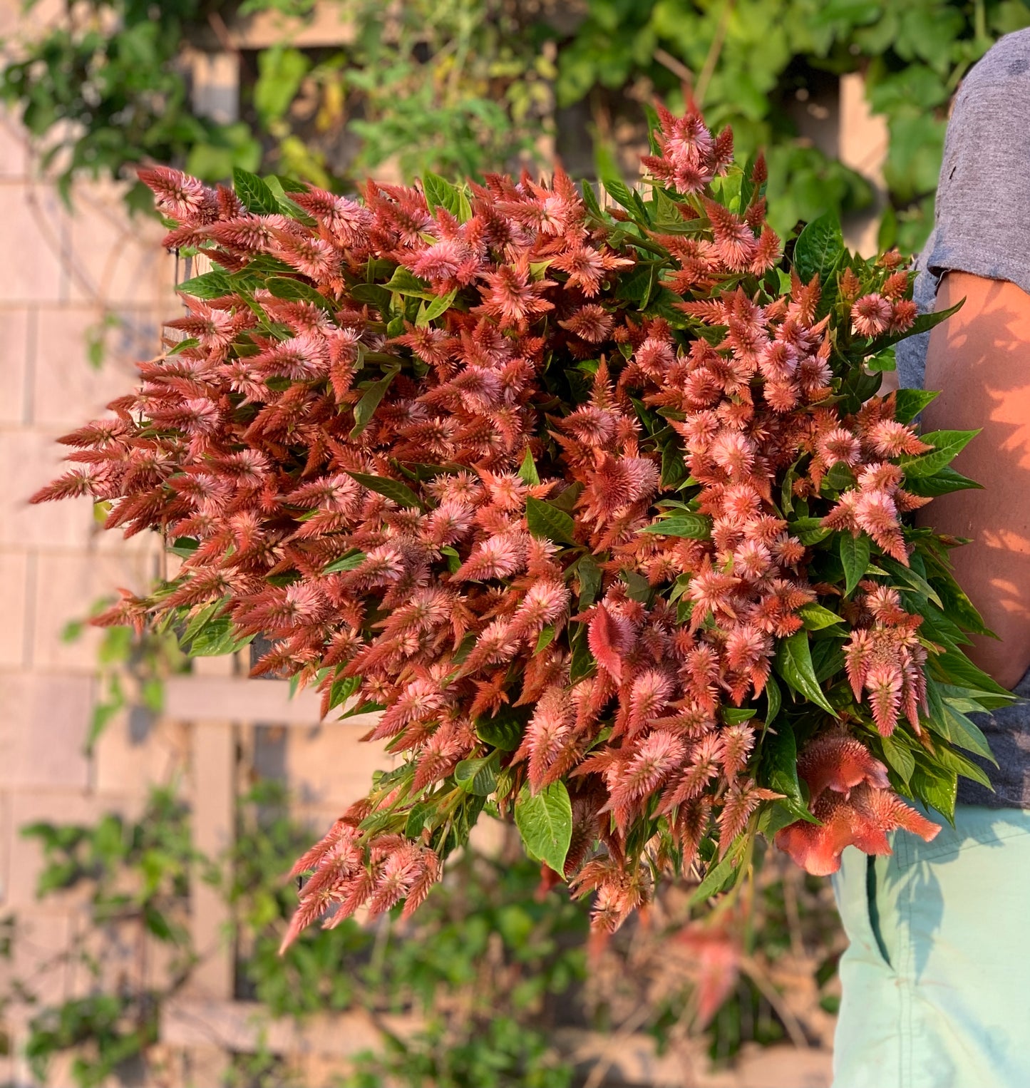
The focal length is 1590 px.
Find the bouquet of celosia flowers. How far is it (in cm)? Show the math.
Position in the image: (558, 516)
Edge pixels: (173, 326), (982, 738)
Size in pixels = √((982 − 173)² + (738 − 326)²) = 908 px
True size ≈ 52.9 cm
Distance = focal length × true size ÷ size in pixels = 1590 × 52.9 ÷ 908 = 92.6 cm
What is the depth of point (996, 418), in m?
0.96
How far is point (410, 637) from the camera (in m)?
0.91
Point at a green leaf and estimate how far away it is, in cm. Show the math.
Position in the image: (546, 823)
Edge pixels: (541, 790), (556, 872)
Size in pixels = √((556 − 541)² + (872 − 790)²) = 83 px
True size ≈ 4.8 cm
Distance = focal length × true size ÷ size in pixels = 1590 × 4.8 ÷ 83 = 92.0 cm
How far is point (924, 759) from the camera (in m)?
0.95
